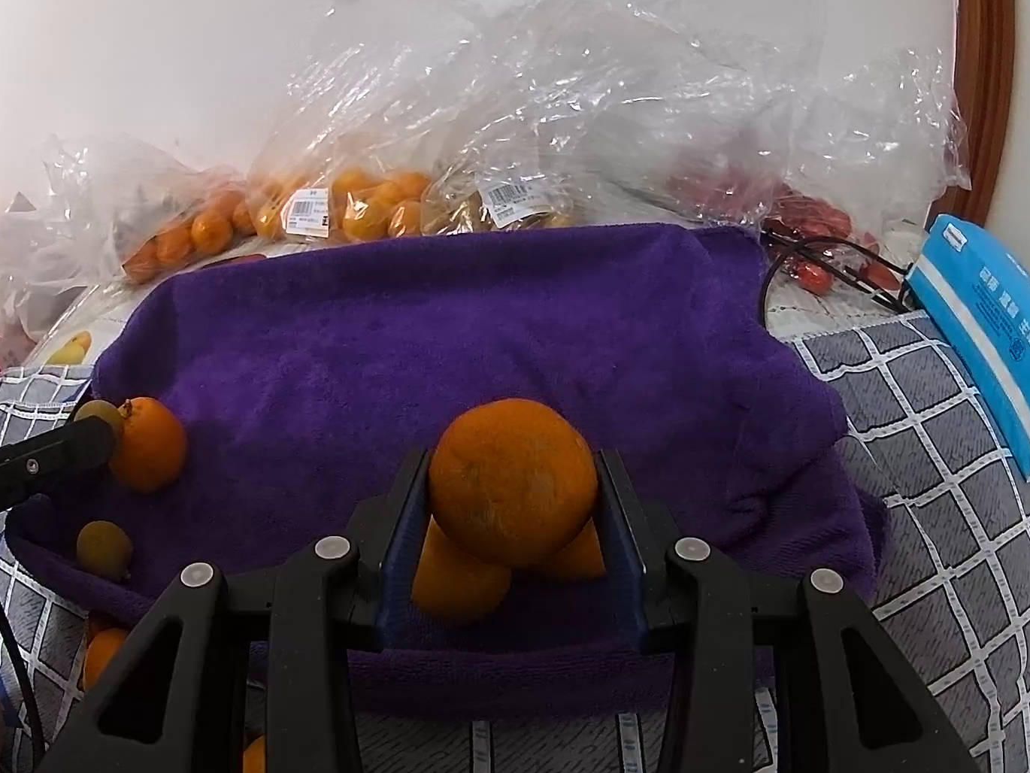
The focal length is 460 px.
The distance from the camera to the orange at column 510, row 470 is 9.8 centimeters.
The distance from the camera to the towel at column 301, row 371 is 21.3 centimeters.
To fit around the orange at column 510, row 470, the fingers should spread 3.9 centimeters.
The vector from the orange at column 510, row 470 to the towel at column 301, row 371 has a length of 15.6 centimeters.
